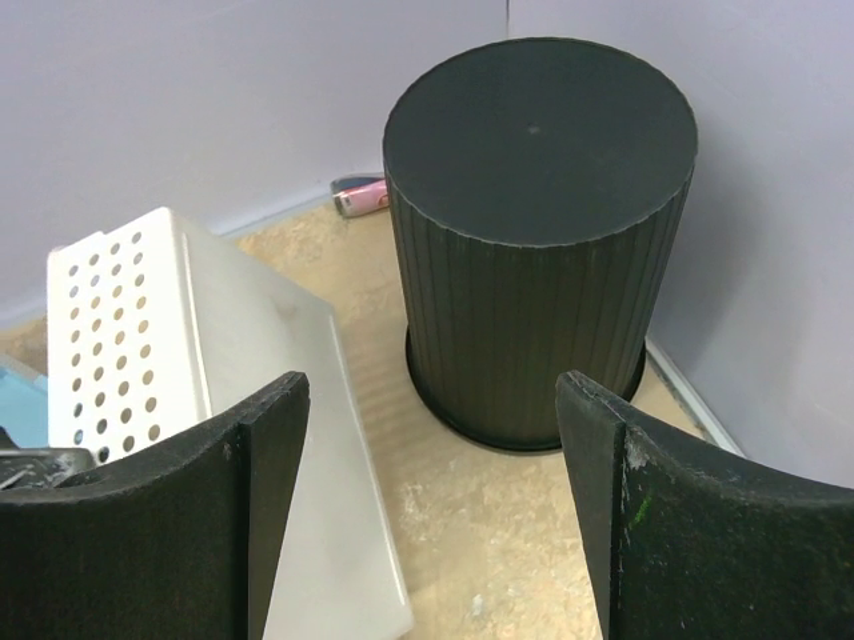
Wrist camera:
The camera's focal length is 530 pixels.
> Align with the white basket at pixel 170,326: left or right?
left
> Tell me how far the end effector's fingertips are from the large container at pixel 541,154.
I'd put it at 20.0cm.
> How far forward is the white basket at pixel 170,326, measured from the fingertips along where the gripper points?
That'd be 9.1cm.
